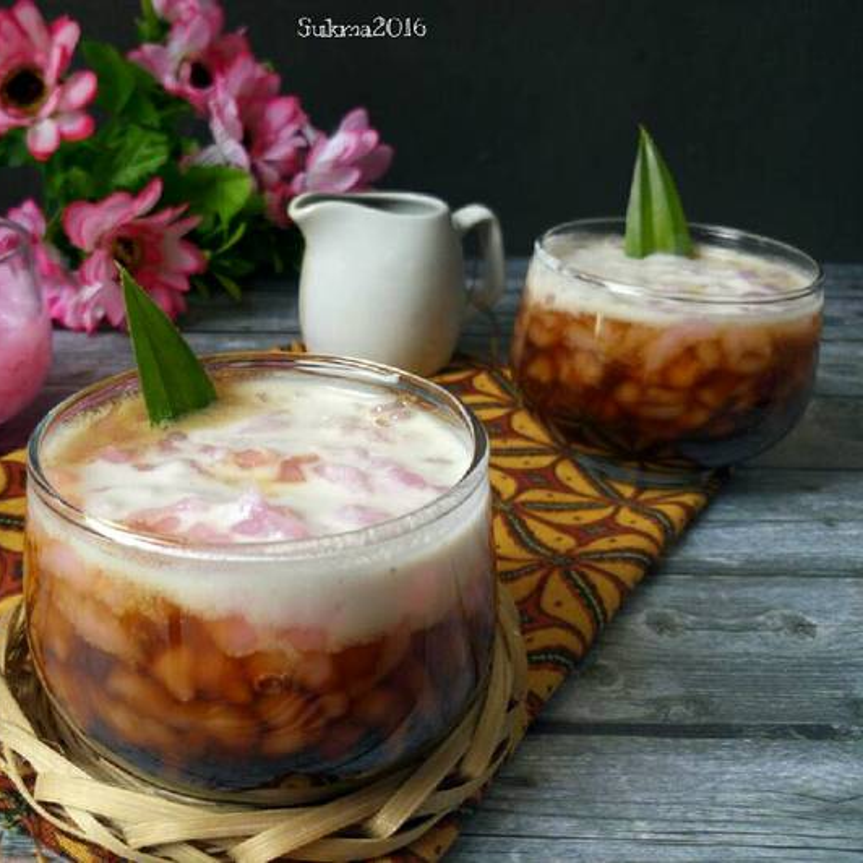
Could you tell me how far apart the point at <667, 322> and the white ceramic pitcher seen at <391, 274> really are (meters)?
0.134 m.
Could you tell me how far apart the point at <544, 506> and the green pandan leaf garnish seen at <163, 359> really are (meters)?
0.158 m.
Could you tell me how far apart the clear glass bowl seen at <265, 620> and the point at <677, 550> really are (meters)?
0.192 m.
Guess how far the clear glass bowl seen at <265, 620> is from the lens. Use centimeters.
36.6 cm.
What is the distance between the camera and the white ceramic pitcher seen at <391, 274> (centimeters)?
63.8 cm.
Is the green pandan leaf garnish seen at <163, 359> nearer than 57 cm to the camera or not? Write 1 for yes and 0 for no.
1
